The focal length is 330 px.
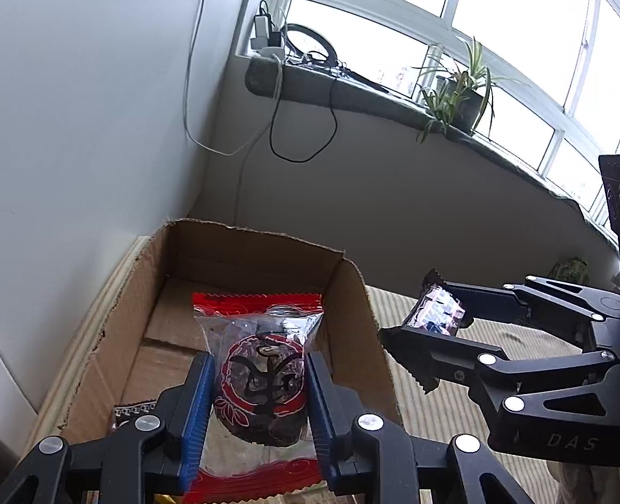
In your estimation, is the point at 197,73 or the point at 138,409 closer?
the point at 138,409

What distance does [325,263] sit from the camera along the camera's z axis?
29.6cm

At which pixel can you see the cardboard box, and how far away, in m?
(366, 315), 0.243 m

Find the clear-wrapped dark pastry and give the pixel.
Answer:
(260, 393)

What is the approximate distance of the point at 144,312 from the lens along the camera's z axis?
222 mm

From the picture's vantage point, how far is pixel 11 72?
3.17 inches

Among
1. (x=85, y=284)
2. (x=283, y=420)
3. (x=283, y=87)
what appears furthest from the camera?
(x=283, y=87)

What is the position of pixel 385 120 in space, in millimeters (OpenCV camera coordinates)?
(167, -277, 646)

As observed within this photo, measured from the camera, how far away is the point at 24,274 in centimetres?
13.0

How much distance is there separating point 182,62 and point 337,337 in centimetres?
34.4

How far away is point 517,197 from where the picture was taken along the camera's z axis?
0.749m

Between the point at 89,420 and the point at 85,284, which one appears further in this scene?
the point at 85,284

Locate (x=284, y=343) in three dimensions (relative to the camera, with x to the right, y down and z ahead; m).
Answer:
(-0.009, 0.032, 0.113)

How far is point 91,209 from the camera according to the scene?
8.11 inches

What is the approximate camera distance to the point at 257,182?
700mm

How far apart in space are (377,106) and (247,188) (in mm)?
336

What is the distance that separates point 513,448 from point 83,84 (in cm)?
27.3

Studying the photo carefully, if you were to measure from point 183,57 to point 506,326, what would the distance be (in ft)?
1.840

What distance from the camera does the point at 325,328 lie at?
0.959 feet
